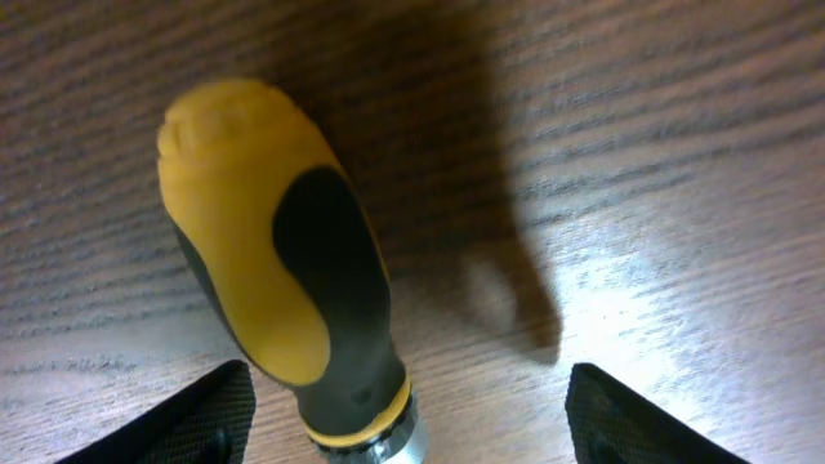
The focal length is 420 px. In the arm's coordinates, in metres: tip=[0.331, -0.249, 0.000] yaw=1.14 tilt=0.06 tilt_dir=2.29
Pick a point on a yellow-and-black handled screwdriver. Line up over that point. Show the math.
Yellow-and-black handled screwdriver: pixel (277, 276)
Going straight down, the gripper lands at: (407, 384)
Gap right in the picture ~ -0.019 m
Gap up in the picture ~ 0.037 m
Picture right, in the arm's axes = (cos(yaw), sin(yaw)) = (cos(1.14), sin(1.14)) = (0.418, 0.909)
Picture up, in the arm's axes = (-sin(yaw), cos(yaw)) = (-0.909, 0.418)
Move = gap right * picture right + gap up * picture up = -0.019 * (0.418, 0.909) + 0.037 * (-0.909, 0.418) = (-0.042, -0.002) m
Target = tip + move = (0.331, -0.249) + (-0.042, -0.002) = (0.289, -0.251) m
Length of the move = sqrt((-0.042)**2 + (-0.002)**2) = 0.042 m
Lined up before the move (within 0.02 m)? 0.042 >= 0.02, so no
